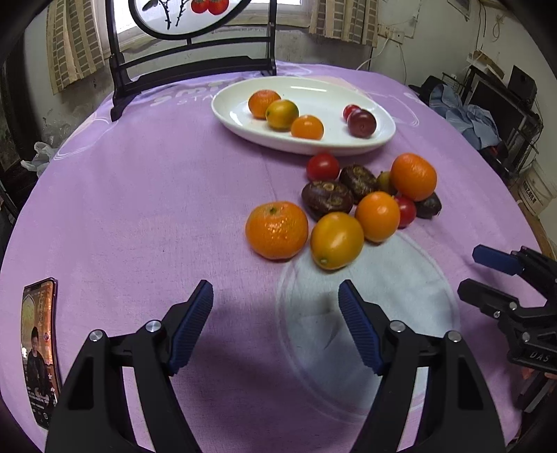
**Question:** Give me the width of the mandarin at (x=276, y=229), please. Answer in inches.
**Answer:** ~1.7 in

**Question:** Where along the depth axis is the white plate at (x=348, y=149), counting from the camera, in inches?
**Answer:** ~7.4 in

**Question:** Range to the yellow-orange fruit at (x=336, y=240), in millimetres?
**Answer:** ~131 mm

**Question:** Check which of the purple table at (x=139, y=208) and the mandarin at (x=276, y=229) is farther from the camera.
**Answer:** The purple table

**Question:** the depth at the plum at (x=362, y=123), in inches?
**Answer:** ~8.9 in

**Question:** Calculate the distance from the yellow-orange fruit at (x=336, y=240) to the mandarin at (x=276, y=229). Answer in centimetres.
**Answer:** ~3.8 cm

